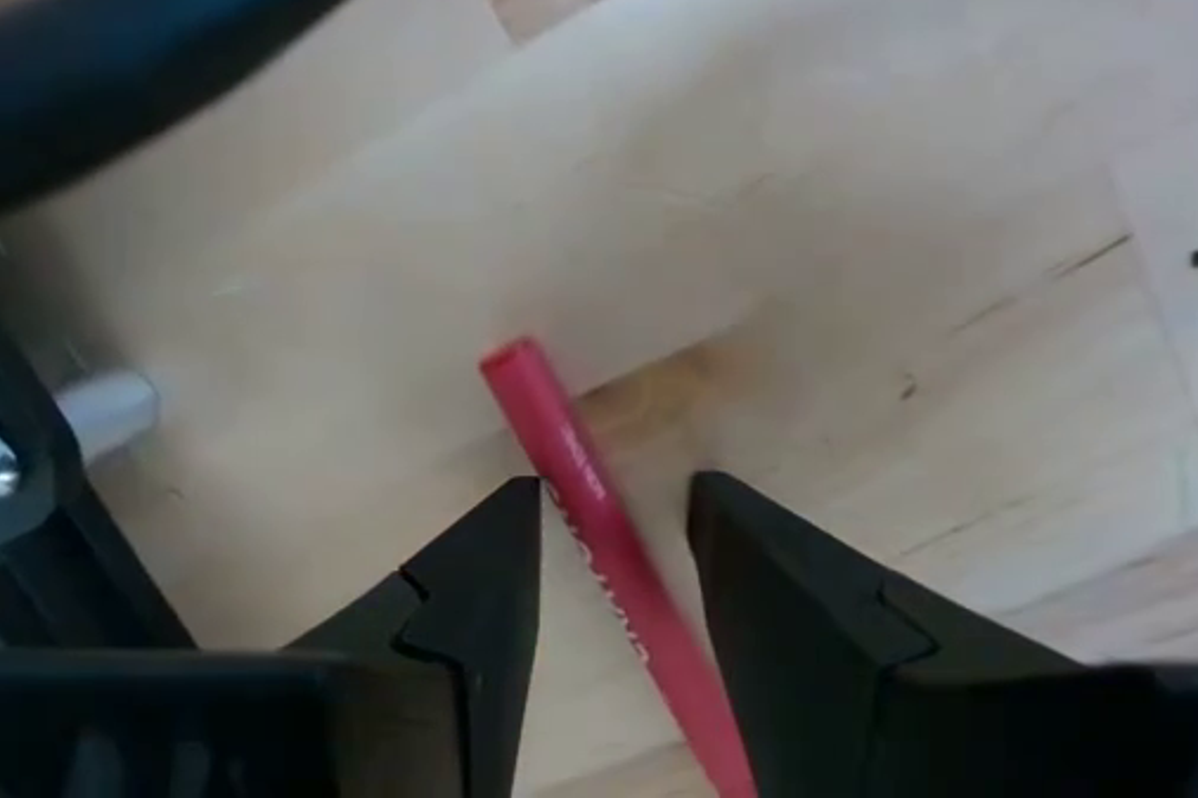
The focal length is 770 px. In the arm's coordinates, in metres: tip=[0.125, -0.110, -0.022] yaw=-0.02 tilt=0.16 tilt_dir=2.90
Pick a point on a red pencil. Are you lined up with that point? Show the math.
Red pencil: pixel (593, 533)
Going straight down, the gripper lands at: (625, 513)
Error right in the picture ≈ -0.004 m
Error up in the picture ≈ 0.001 m
Picture right, in the arm's axes = (cos(yaw), sin(yaw)) = (cos(-0.02), sin(-0.02)) = (1.000, -0.020)
Picture up, in the arm's axes = (-sin(yaw), cos(yaw)) = (0.020, 1.000)
Move = error right × picture right + error up × picture up = -0.004 × (1.000, -0.020) + 0.001 × (0.020, 1.000) = (-0.004, 0.001) m
Goal = tip + move = (0.125, -0.110) + (-0.004, 0.001) = (0.121, -0.109) m
Distance to move = √((-0.004)² + 0.001²) = 0.004 m
Lined up (within 0.02 m)? 0.004 < 0.02, so yes
